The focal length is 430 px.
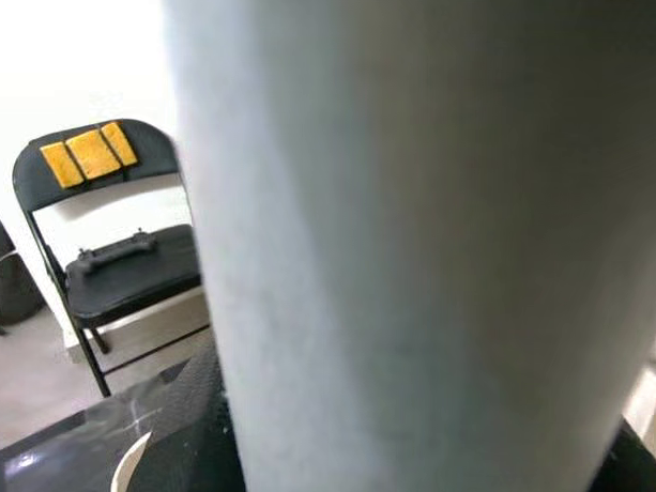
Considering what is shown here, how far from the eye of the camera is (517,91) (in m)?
0.04

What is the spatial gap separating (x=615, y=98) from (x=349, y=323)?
36 millimetres

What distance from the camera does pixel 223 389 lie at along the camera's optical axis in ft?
0.23

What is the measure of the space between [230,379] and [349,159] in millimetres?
38

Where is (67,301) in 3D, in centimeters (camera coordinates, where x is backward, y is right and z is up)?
(-96.5, -58.3, -12.3)

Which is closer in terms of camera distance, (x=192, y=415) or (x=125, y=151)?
(x=192, y=415)

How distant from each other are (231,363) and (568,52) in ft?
0.18

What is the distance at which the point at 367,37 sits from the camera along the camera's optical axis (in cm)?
4.4

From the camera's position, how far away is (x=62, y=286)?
0.99m

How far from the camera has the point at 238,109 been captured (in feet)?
0.16

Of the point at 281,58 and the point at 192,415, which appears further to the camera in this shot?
the point at 192,415

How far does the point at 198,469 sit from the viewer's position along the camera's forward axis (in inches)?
2.38

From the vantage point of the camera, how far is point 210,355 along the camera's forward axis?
0.07 m

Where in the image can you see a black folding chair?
(136, 285)

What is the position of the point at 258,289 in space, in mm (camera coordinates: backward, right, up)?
(-54, -9, -5)

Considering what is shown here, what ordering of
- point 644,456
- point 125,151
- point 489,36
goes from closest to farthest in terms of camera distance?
point 489,36 → point 644,456 → point 125,151

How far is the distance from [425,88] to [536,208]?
1.7 centimetres

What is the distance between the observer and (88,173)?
3.161ft
